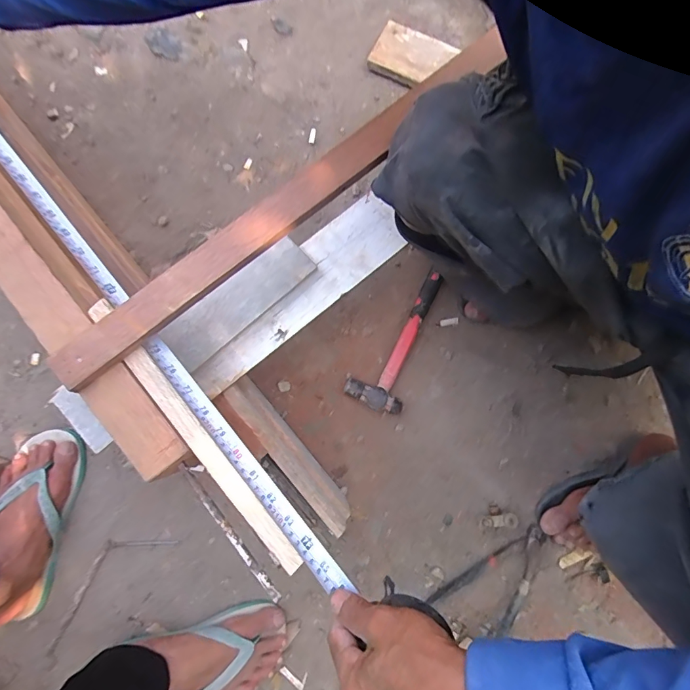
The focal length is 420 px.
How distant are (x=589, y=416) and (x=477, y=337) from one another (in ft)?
0.719

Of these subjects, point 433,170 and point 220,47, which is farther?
point 220,47

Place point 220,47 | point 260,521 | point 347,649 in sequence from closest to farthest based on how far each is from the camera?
point 347,649 < point 260,521 < point 220,47

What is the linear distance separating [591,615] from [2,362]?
98.6 cm

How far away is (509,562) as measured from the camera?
0.650 m

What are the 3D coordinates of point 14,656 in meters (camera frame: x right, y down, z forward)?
(-0.467, 0.439, 0.589)

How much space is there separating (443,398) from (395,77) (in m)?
0.570

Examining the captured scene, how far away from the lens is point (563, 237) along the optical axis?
36.9 cm

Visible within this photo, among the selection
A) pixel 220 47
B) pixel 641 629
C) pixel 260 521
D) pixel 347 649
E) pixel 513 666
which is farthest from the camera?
pixel 220 47

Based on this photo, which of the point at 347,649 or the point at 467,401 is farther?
the point at 467,401

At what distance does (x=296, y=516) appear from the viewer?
38.1 centimetres

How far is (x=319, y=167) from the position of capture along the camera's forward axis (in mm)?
402

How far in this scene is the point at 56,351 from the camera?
0.364 meters

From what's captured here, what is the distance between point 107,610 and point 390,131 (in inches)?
29.21

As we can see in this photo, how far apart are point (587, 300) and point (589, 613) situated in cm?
51.5

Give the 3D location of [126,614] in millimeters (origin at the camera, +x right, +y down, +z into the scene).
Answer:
(-320, 396, 613)

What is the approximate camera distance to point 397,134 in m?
0.386

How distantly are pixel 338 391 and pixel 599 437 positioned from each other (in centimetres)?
42.7

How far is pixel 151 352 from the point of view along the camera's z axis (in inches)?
15.41

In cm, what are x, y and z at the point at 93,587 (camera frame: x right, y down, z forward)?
(-36.9, 35.5, 61.2)

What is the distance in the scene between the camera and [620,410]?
27.19 inches

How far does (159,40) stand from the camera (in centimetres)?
70.1

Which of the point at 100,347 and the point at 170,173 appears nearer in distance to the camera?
the point at 100,347
